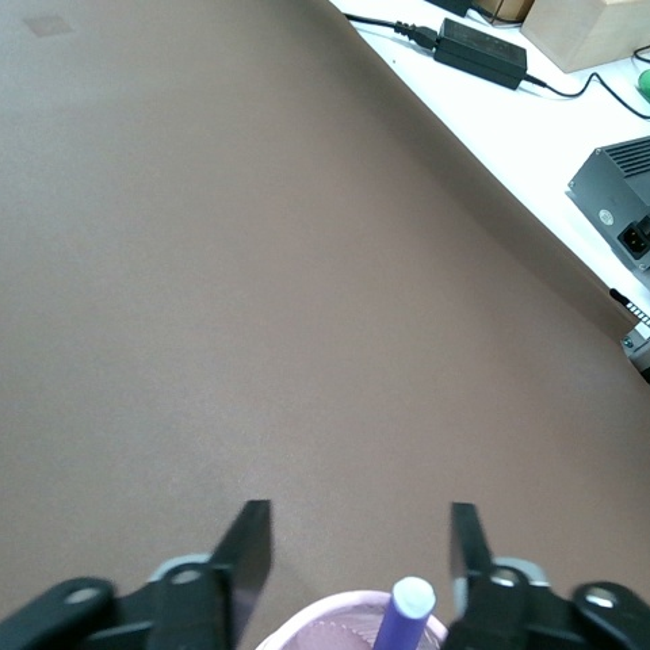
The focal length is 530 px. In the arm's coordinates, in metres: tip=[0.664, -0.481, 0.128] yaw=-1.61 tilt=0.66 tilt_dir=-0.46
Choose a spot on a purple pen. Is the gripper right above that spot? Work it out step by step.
Purple pen: at (402, 616)
Spot straight below the gripper: (298, 567)
Gap right in the image: about 0.011 m
Gap up in the image: about -0.025 m
Image right, in the arm's axes = (cos(yaw), sin(yaw)) = (cos(-1.61), sin(-1.61)) = (-0.039, -0.999)
Image up, in the arm's axes = (-sin(yaw), cos(yaw)) = (0.999, -0.039)
Move = gap right * image right + gap up * image up = 0.011 * (-0.039, -0.999) + (-0.025) * (0.999, -0.039) = (-0.025, -0.010) m
Target = tip + move = (0.664, -0.481) + (-0.025, -0.010) = (0.639, -0.491) m
Length of the move = sqrt((-0.025)^2 + (-0.010)^2) = 0.027 m
Lined up (within 0.02 m)? 0.027 >= 0.02, so no
